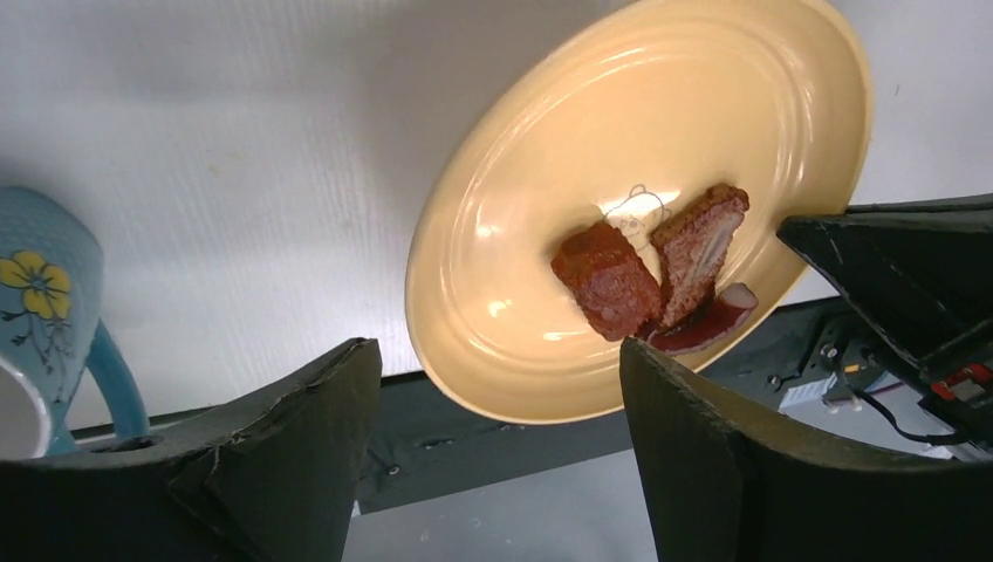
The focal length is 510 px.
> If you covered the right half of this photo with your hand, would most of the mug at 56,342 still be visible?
yes
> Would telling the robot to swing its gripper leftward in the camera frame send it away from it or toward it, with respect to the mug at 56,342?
toward it
